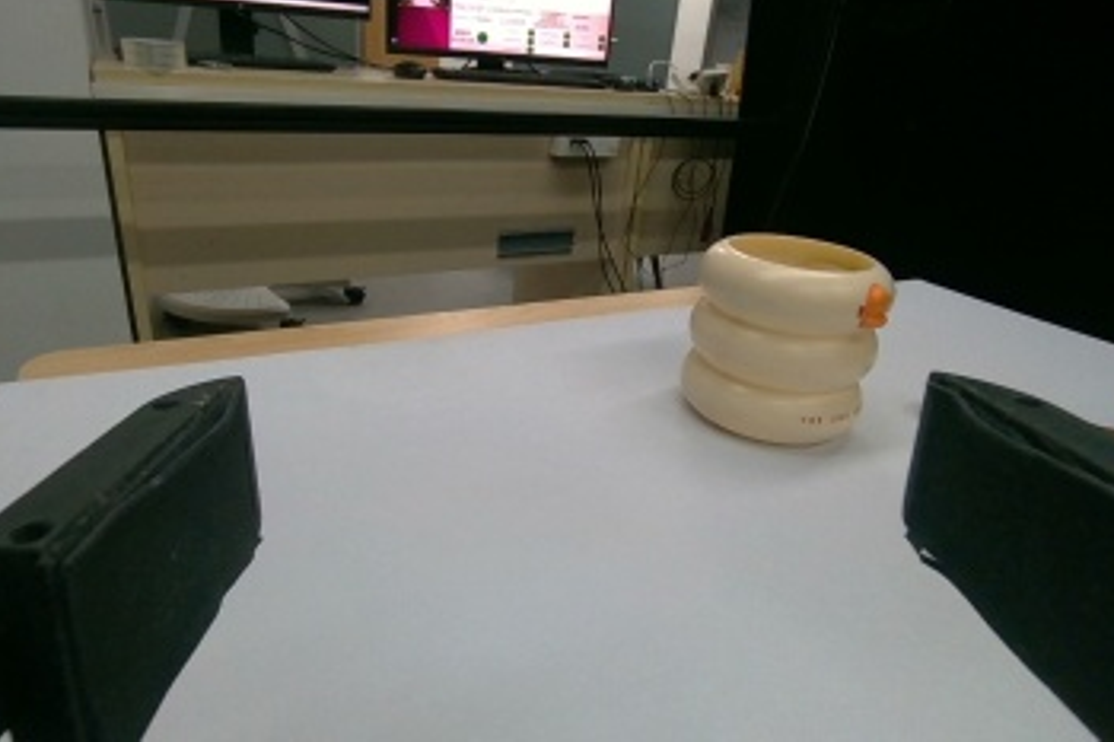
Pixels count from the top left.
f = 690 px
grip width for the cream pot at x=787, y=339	10cm
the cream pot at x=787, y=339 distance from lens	36cm
